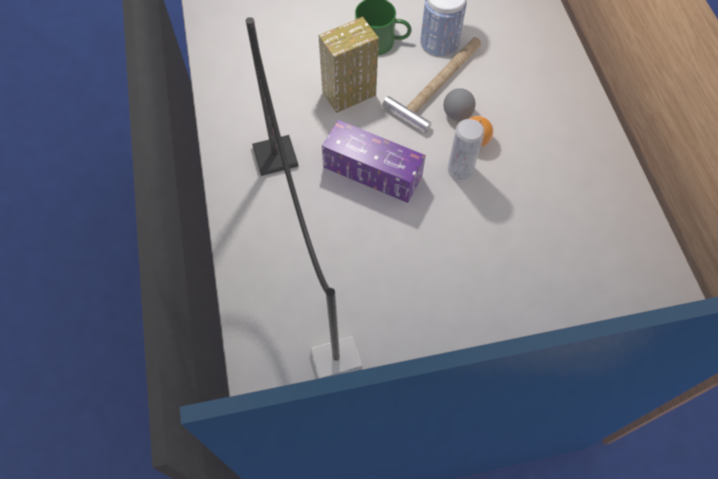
distance camera to the hammer at <430, 90> (m):
1.40
camera-nearest of the mug at <381, 17> and the box at <372, 161>:
box
Distance (the hammer at <430, 90>, the ball at <459, 104>) (m):
0.09
closer one (the ball at <459, 104>, pixel <19, 187>):
ball at <459, 104>
depth of pixel <381, 85> (m):
1.44
depth of pixel <372, 159> (m):
1.26
measured distance the box at <372, 161> to the mug at <381, 17> (m):
0.42
farther one between pixel <327, 162> and pixel <380, 385>:
pixel <327, 162>
